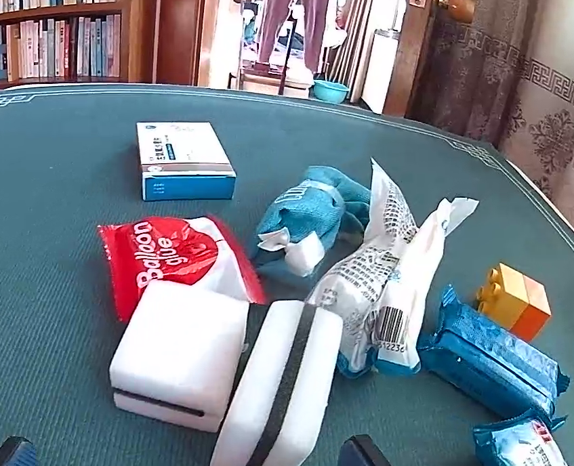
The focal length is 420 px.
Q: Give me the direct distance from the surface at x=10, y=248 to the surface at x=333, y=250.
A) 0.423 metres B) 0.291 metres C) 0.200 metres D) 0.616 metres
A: C
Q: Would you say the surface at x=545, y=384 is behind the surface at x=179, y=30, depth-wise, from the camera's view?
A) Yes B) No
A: B
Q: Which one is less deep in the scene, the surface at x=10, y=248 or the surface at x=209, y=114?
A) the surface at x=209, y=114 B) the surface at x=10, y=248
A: B
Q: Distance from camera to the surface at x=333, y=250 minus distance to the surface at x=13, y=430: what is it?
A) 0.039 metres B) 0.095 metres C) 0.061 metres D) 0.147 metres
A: D
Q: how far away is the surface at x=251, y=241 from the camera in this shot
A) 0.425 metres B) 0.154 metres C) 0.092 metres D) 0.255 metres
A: D
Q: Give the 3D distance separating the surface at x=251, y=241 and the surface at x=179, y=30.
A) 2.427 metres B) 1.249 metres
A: B
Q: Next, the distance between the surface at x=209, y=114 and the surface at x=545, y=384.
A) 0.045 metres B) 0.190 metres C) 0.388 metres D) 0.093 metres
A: C
